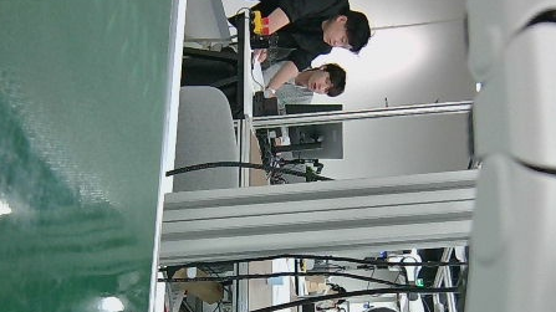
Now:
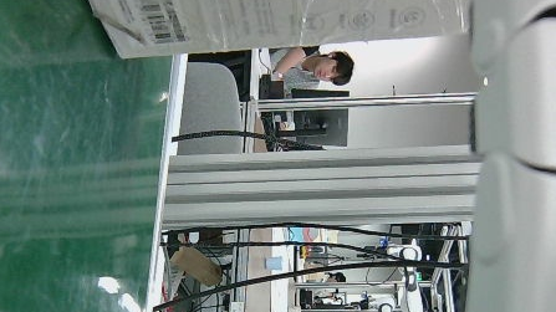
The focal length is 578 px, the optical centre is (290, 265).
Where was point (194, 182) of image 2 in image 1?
[191, 218]
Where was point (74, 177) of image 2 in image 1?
[75, 244]
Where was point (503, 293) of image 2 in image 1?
on the gripper
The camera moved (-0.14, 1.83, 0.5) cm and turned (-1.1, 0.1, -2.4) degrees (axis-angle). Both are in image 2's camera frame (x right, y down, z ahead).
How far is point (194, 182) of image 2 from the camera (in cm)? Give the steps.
Match in image 1: (191, 218)
Lens distortion: small
With the camera's turn undone = (191, 218) rotated by (1.1, -0.1, 2.4) degrees = (192, 203)
Disparity in y = 203 − 182 = 21 px
Pixels from centre = 203 − 265 = -62 px
Depth = (focal length × move down − pixels from centre × move ahead) ÷ disparity = (578 × 1.83 − (-62) × 0.5) ÷ 21 = (1057.74 − (-31)) ÷ 21 = 1088.74 ÷ 21 = 51.8 cm
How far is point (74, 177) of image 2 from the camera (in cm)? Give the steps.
Match in image 1: (75, 244)
Lens distortion: small
With the camera's turn undone = (75, 244) rotated by (1.1, -0.1, 2.4) degrees = (75, 224)
Disparity in y = 224 − 177 = 47 px
Pixels from centre = 224 − 265 = -41 px
Depth = (focal length × move down − pixels from centre × move ahead) ÷ disparity = (578 × 1.83 − (-41) × 0.5) ÷ 47 = (1057.74 − (-20.5)) ÷ 47 = 1078.24 ÷ 47 = 22.9 cm
